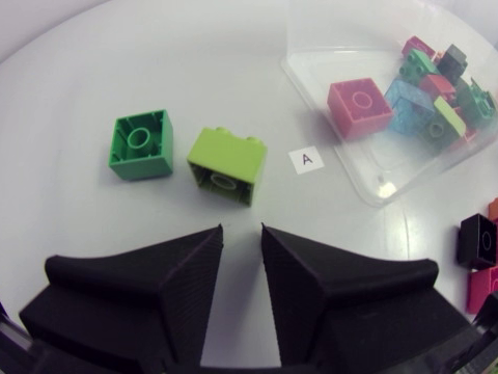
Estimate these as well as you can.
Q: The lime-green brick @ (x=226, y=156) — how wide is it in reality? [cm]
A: 3.2 centimetres
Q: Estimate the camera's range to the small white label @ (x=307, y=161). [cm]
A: 13.5 centimetres
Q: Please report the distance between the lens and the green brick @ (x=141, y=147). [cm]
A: 11.6 centimetres
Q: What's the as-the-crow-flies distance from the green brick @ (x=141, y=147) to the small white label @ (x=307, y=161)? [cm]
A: 9.4 centimetres
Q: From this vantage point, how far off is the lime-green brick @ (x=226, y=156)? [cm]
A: 10.1 centimetres
